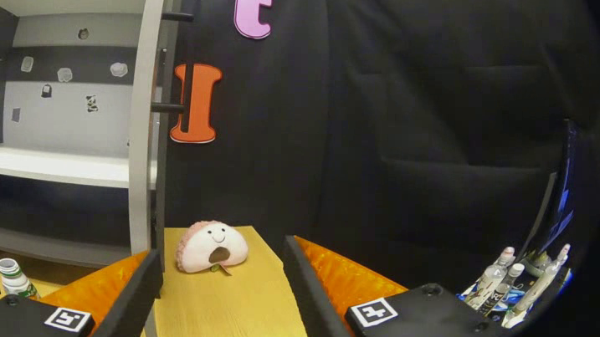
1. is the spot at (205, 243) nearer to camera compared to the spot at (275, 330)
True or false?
False
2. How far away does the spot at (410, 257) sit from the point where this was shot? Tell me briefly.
Somewhere near 92.5 cm.
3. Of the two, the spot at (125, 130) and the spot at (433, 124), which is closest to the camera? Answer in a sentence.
That's the spot at (125, 130).
